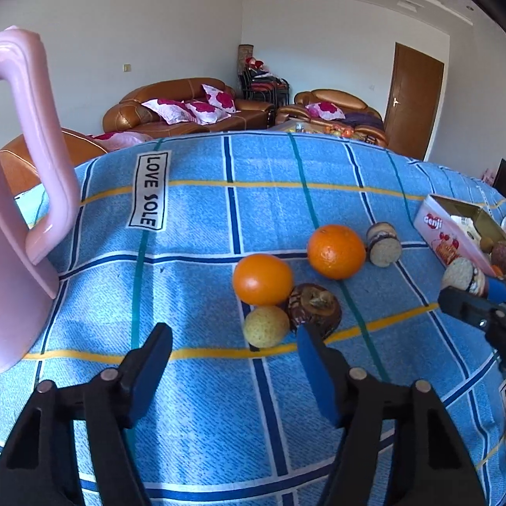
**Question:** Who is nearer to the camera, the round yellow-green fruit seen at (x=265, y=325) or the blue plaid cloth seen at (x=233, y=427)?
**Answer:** the blue plaid cloth

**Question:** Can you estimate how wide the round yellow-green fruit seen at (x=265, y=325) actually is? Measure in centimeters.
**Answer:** around 2.7 cm

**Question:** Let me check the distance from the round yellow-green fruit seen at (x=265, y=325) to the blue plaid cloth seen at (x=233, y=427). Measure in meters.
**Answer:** around 0.059 m

